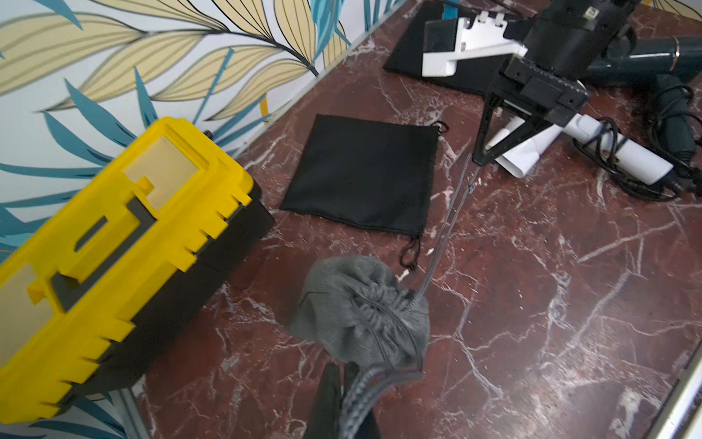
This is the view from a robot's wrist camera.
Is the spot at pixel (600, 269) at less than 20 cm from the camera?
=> no
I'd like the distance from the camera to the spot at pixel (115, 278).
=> roughly 30.0 cm
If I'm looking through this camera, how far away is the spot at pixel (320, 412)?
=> roughly 7.2 cm
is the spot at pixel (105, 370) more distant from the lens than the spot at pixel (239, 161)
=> no
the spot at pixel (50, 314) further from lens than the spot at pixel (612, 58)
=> no
